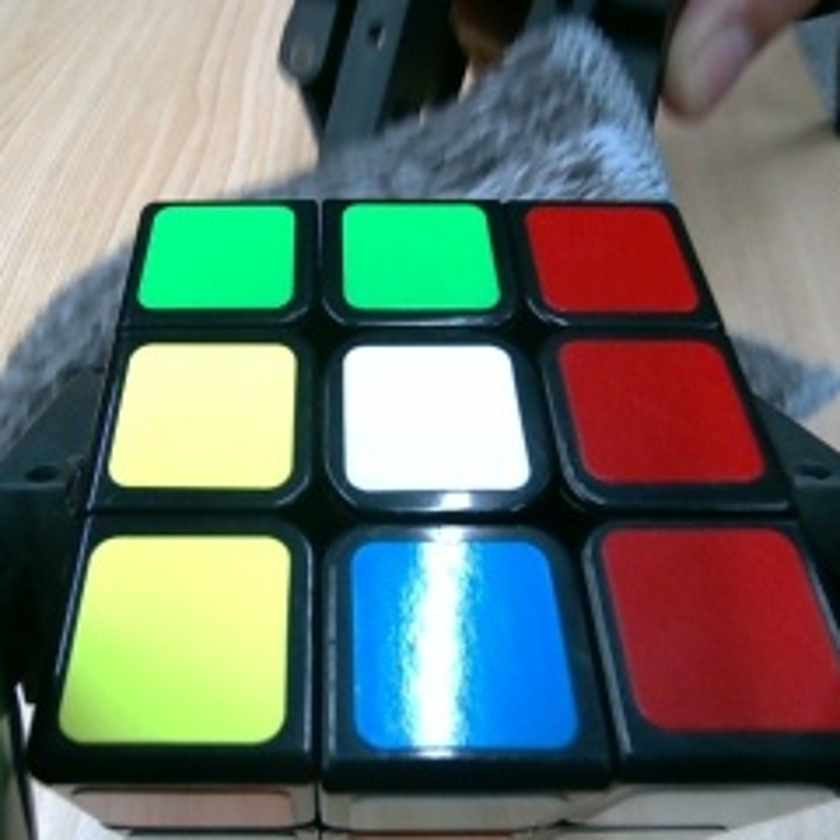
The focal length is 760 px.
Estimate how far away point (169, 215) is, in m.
0.09
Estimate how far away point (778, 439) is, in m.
0.08
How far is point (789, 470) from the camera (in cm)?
7.9
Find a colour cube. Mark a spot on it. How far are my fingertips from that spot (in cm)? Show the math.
Where the fingertips would meet: at (411, 433), depth ≈ 11.2 cm
Colour cube: at (449, 603), depth ≈ 6.5 cm
Ahead = object depth - fingertip depth = 6.5 - 11.2 = -4.7 cm
Right of the fingertips ≈ -0.1 cm
Down from the fingertips ≈ 1.4 cm
Total distance = √(ahead² + right² + down²) = √((-4.7)² + (-0.1)² + 1.4²) = 4.9 cm
